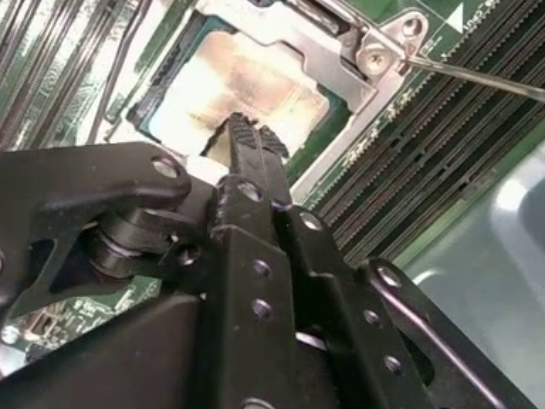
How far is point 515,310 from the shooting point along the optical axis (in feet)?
0.576

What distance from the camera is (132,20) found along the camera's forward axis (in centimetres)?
15.2

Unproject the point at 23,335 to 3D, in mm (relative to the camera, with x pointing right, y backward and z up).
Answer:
(-101, -221, -54)

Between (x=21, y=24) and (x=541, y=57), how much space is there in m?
0.150

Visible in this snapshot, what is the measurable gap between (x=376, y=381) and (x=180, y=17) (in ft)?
0.365

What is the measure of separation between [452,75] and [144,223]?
97 mm

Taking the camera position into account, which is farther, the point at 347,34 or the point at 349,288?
the point at 347,34

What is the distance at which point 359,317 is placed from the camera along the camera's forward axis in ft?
0.314

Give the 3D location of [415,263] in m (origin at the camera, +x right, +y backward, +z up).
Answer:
(0.051, -0.214, -0.021)

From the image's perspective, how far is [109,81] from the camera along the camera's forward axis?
16.1cm

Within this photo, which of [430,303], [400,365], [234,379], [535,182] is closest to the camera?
[234,379]

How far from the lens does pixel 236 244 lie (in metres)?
0.096

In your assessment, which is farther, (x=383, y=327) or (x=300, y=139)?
(x=300, y=139)

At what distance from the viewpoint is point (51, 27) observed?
5.90 inches

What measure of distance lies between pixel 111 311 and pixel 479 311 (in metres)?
0.132

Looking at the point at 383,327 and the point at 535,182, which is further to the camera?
the point at 535,182

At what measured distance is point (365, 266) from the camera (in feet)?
0.409

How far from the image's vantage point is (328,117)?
0.173 metres

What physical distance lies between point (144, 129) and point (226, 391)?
4.56 inches

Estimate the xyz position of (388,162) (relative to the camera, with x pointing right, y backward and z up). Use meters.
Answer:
(0.037, -0.189, 0.014)

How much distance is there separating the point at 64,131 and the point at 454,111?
0.120 metres

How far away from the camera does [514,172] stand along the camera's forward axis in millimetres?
197

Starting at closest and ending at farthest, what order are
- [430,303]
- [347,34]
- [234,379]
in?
[234,379] < [430,303] < [347,34]
